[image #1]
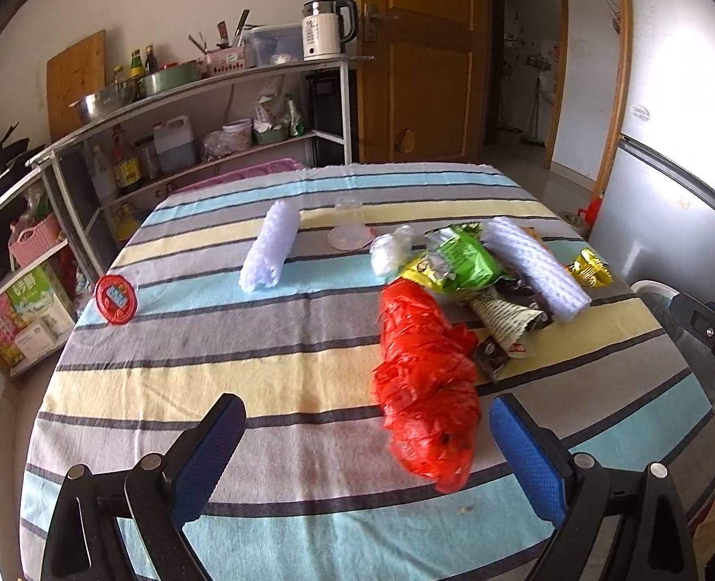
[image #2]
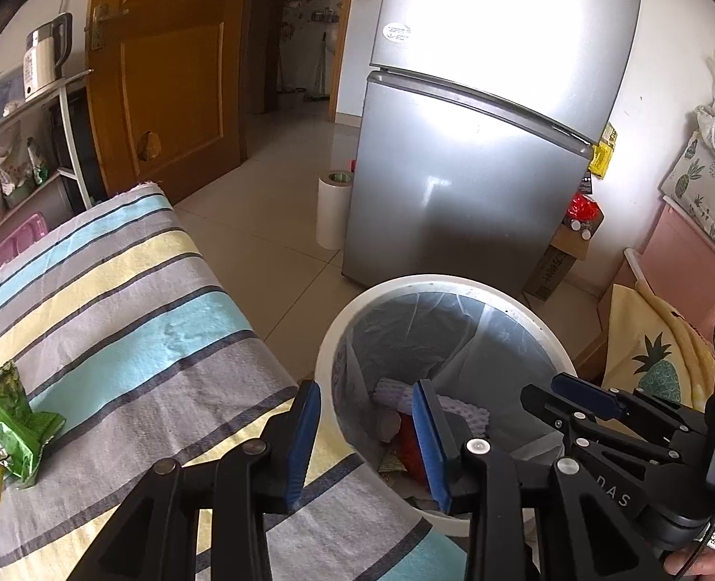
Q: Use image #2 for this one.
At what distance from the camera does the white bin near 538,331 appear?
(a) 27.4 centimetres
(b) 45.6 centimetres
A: a
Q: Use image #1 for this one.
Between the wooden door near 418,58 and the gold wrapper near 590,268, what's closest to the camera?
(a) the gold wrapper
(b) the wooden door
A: a
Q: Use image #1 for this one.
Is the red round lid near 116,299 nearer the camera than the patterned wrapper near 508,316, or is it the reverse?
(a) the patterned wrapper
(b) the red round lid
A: a
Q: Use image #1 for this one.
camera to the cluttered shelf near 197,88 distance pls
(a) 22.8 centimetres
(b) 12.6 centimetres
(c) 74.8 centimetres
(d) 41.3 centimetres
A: c
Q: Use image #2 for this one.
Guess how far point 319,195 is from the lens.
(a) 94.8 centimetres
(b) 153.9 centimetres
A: a
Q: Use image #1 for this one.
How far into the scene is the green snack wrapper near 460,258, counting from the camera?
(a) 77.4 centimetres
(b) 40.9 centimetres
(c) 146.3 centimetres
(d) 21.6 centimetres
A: d
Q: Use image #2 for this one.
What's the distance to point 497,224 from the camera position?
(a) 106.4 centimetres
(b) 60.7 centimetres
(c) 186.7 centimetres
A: b
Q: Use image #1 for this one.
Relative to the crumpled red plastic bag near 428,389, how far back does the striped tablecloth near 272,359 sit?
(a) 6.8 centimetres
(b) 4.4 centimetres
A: a
